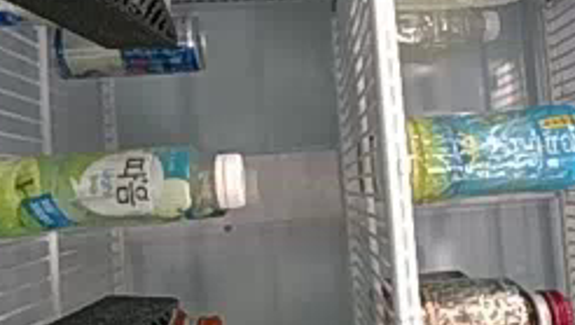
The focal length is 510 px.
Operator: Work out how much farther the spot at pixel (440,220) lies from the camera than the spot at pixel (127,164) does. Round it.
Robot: Roughly 0.28 m.
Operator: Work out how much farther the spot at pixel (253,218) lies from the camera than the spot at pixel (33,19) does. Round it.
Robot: Roughly 0.26 m.
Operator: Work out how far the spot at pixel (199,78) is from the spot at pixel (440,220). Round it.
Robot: Roughly 0.36 m.
